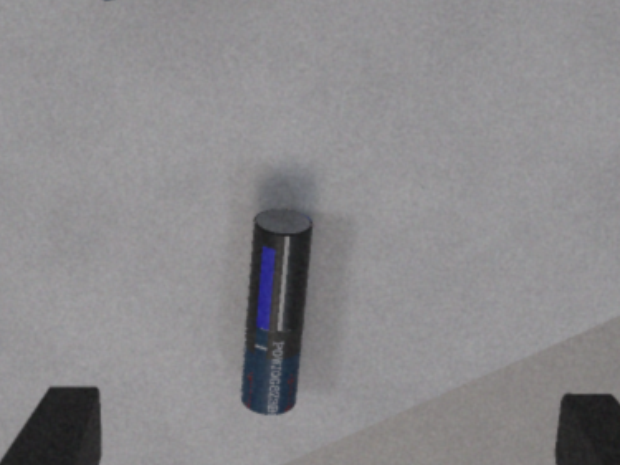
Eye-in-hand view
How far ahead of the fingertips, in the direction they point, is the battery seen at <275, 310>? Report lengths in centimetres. around 9 cm
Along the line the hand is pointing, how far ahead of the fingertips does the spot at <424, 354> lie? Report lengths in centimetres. around 11 cm
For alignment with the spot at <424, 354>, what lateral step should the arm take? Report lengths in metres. right: 0.03 m
